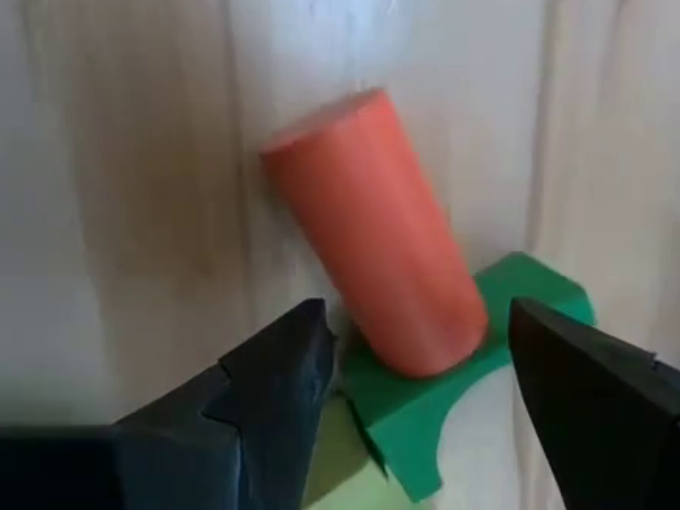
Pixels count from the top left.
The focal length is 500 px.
To line the gripper up with the orange cylinder at 341,163, it should move 2 centimetres to the left and 4 centimetres up.
In this image, the depth of the orange cylinder at 341,163 is roughly 9 centimetres.
